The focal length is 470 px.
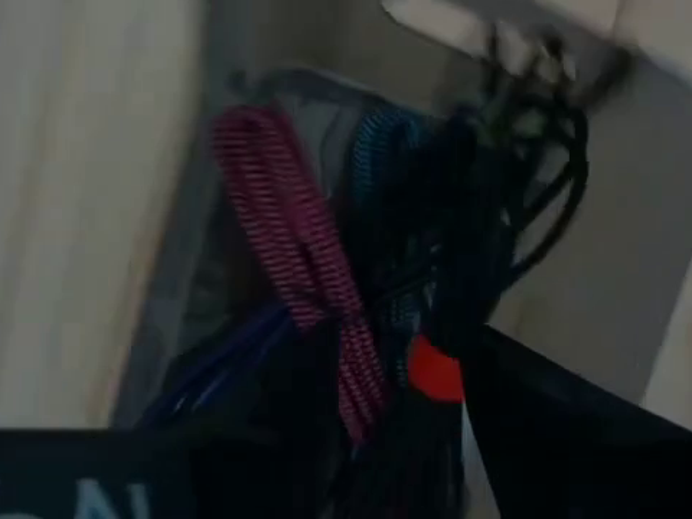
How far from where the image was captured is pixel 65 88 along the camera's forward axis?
0.527 ft

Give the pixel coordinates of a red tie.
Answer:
(433,369)

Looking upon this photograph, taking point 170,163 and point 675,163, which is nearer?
point 170,163

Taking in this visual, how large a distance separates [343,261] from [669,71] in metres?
0.18

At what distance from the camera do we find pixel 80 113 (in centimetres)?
16.2

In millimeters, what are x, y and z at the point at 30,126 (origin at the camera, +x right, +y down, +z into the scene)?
(-105, -45, 160)

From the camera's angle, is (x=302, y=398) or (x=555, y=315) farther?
(x=555, y=315)

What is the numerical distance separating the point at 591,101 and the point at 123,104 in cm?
18.9

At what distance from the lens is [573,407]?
6.4 cm

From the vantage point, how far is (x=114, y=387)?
6.89 inches

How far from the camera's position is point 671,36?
0.673 feet

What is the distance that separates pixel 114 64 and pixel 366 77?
89 millimetres

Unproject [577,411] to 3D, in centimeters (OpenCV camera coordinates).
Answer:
(3.2, 2.1, 6.3)

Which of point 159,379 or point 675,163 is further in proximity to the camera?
point 675,163

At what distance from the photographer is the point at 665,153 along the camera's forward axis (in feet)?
0.69

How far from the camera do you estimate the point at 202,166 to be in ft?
0.56

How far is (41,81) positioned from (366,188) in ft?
0.38

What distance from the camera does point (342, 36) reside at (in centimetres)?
17.6
